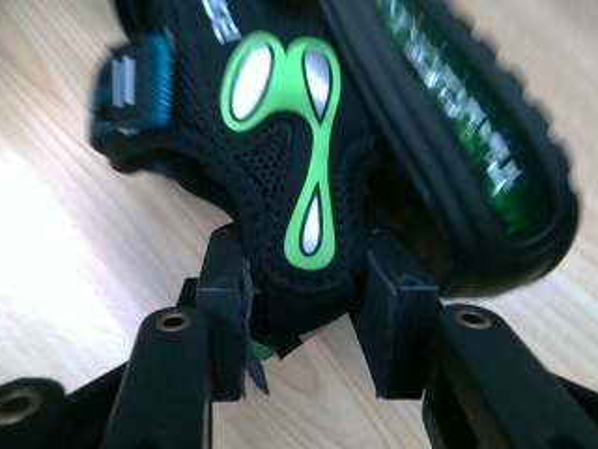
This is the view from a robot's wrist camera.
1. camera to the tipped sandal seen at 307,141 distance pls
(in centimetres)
roughly 8.3 centimetres
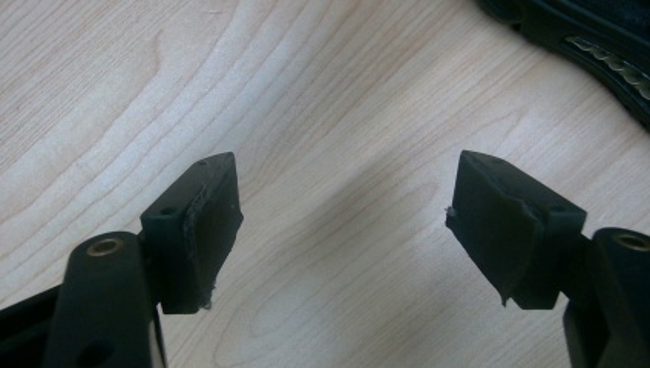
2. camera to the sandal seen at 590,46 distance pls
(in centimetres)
roughly 12.8 centimetres
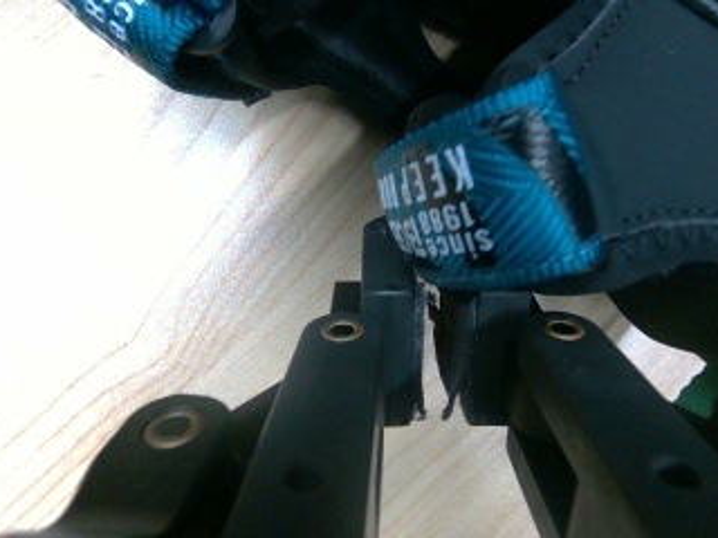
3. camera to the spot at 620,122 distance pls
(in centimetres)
roughly 7.5 centimetres
